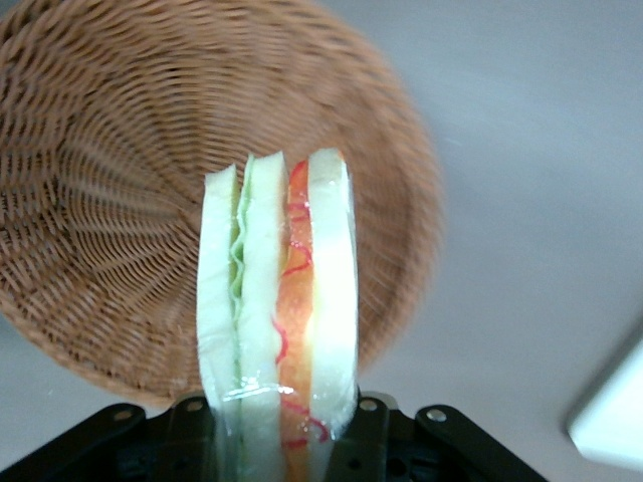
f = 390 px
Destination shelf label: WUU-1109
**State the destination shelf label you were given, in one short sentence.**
The destination shelf label is WUU-1109.

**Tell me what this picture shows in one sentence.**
A black gripper holds a wrapped sandwich over a wicker basket on a plain gray surface.

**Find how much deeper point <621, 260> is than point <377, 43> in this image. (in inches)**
3.0

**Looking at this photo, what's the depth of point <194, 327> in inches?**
12.4

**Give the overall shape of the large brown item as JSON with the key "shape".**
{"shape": "round"}

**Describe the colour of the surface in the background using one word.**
Gray

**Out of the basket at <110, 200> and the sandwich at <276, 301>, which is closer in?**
sandwich

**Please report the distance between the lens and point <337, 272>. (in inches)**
4.4

